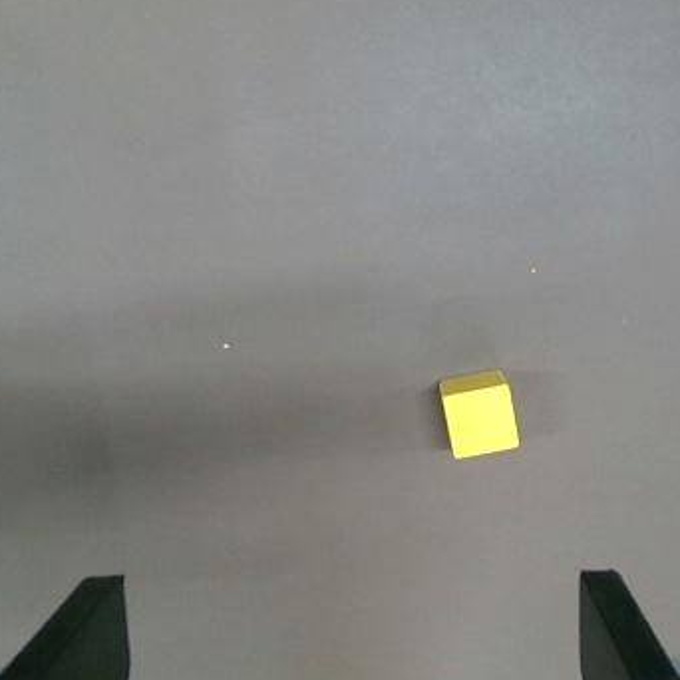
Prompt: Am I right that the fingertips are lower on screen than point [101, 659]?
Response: No.

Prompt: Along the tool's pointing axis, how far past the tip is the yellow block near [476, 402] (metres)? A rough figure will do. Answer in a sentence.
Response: The axial distance from the jaws to the yellow block near [476, 402] is 0.40 metres.

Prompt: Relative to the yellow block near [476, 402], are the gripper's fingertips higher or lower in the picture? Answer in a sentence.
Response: In the picture, the gripper's fingertips appear lower than the yellow block near [476, 402].

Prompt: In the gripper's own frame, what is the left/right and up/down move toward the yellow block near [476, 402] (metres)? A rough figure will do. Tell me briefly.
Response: Shift 0.07 metres to the right and 0.06 metres down.

